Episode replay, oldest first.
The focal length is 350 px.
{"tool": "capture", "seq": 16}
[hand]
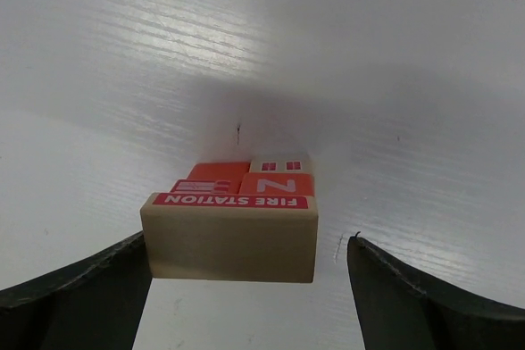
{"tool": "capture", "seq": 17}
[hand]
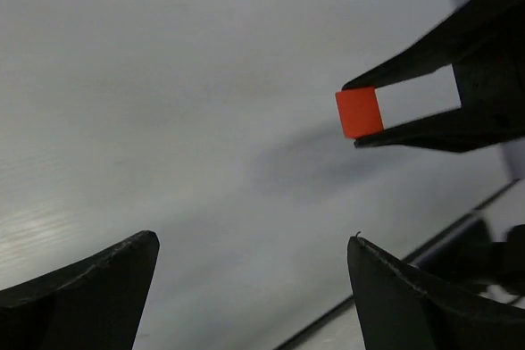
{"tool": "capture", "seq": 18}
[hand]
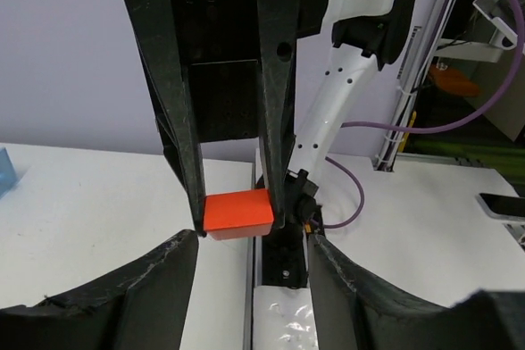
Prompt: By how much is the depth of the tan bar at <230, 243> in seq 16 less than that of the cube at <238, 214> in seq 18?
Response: 3 cm

